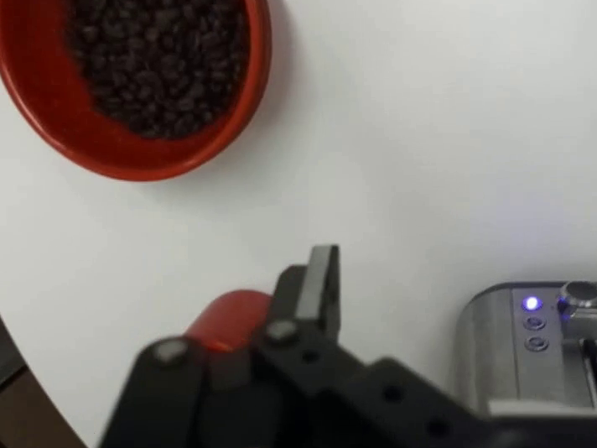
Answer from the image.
| the violet-blue light seen at (x=532, y=304) camera range | 15 inches. |
| the spot at (x=92, y=70) camera range | 17 inches. |
| the spot at (x=594, y=92) camera range | 14 inches. |
